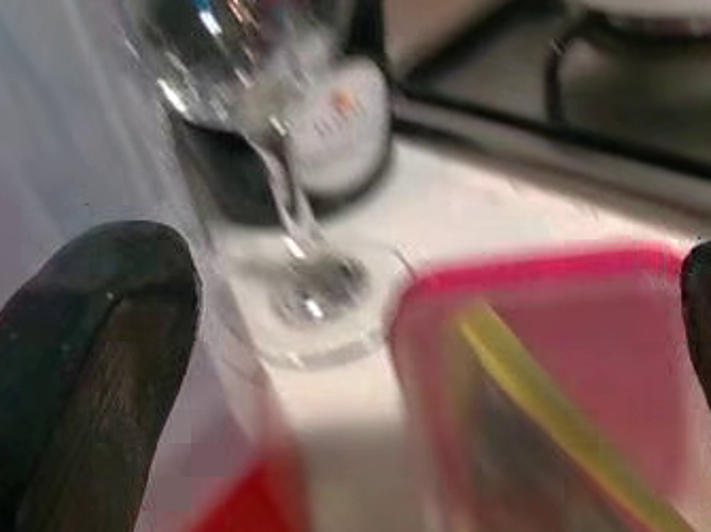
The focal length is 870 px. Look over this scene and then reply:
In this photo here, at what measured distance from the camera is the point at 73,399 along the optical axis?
0.222 ft

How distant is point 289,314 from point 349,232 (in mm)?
55

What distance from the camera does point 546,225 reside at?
0.34 metres

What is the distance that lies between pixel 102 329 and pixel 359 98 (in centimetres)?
26.7

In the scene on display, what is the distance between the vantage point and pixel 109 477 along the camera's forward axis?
7.6 centimetres

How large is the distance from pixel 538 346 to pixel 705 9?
209 millimetres

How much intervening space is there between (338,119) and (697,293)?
0.24m

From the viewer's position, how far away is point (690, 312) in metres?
0.10

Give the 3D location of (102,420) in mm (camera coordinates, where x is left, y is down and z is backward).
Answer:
(21, 13, -74)

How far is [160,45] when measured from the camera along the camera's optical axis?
0.934 ft

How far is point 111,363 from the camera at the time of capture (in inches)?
3.00

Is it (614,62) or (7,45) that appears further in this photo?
(614,62)

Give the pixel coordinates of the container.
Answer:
(555, 450)

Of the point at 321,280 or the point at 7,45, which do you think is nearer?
the point at 7,45

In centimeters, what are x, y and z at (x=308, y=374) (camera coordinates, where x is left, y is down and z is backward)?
(1.6, 3.8, -30.9)

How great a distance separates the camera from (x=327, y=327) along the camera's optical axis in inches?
12.51

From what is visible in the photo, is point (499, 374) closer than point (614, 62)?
Yes

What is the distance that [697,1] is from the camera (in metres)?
0.32
